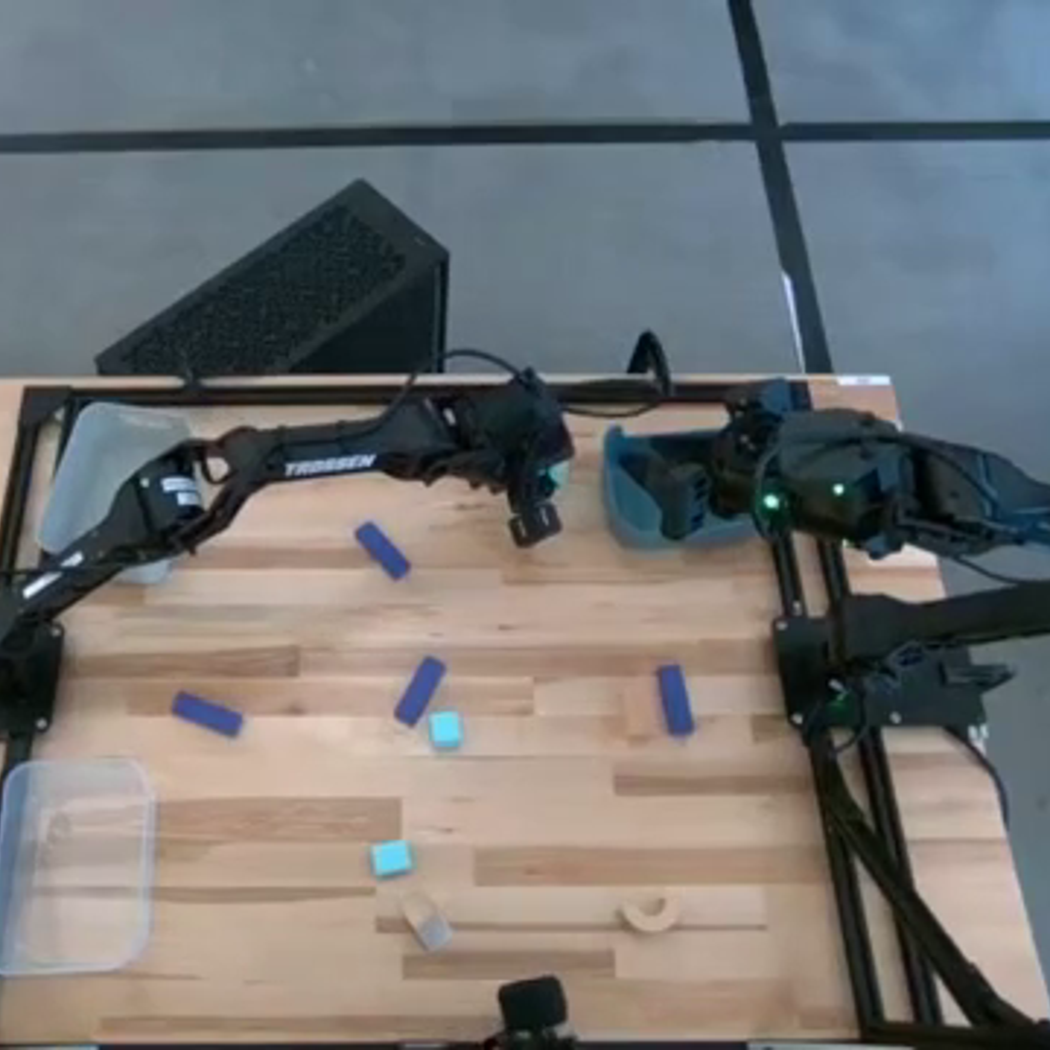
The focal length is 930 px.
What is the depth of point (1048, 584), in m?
0.803
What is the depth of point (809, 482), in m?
0.642
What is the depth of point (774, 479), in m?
0.715
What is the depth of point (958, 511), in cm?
64.0
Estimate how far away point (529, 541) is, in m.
1.018
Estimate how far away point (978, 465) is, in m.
0.655
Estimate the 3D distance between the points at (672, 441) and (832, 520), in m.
0.172
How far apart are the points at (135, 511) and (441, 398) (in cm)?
31.5
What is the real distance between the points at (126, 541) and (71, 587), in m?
0.082
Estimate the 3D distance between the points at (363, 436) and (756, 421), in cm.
35.2
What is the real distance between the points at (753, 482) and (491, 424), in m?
0.281
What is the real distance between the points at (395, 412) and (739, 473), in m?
0.325
